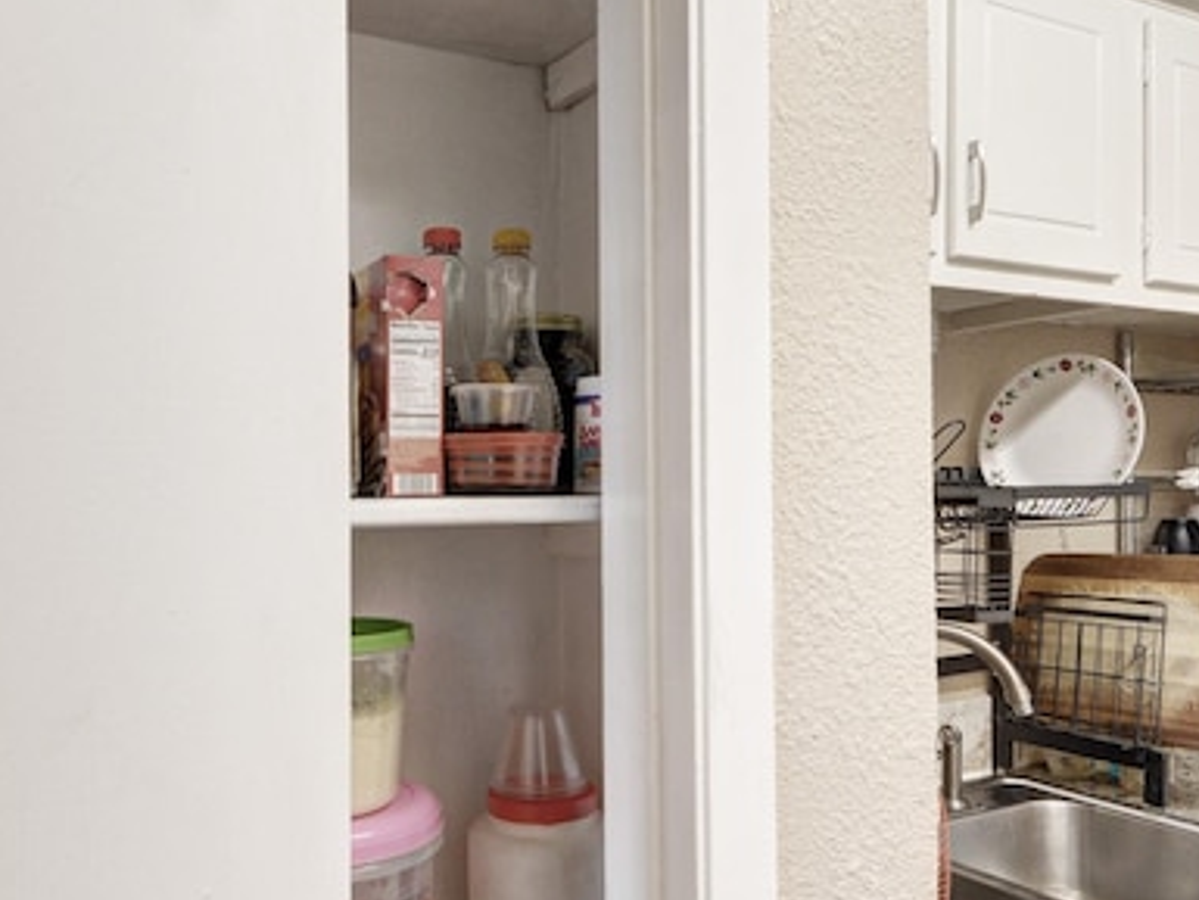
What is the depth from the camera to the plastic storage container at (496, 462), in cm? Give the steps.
Opposite edges: (444, 462), (560, 461)
True size parallel to the image plane ≈ 8.3 cm
Apparent size = √((560 − 444)² + (462 − 461)²) = 116 px
Focal length ≈ 1050 px
Depth = focal length × true size / apparent size = 1050 × 8.3 / 116 = 75.1 cm
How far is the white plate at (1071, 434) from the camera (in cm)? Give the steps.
Opposite edges: (977, 434), (1144, 434)
True size parallel to the image plane ≈ 27.5 cm
Apparent size = 1144 − 977 = 167 px
Depth = focal length × true size / apparent size = 1050 × 27.5 / 167 = 172.9 cm
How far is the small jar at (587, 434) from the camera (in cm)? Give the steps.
Opposite edges: (589, 374), (586, 494)
True size parallel to the image plane ≈ 8.6 cm
Apparent size = √((589 − 586)² + (494 − 374)²) = 120 px
Depth = focal length × true size / apparent size = 1050 × 8.6 / 120 = 75.2 cm
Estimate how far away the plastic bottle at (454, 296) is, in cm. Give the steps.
Opposite edges: (440, 226), (463, 382)
True size parallel to the image plane ≈ 13.2 cm
Apparent size = √((463 − 440)² + (382 − 226)²) = 158 px
Depth = focal length × true size / apparent size = 1050 × 13.2 / 158 = 87.7 cm
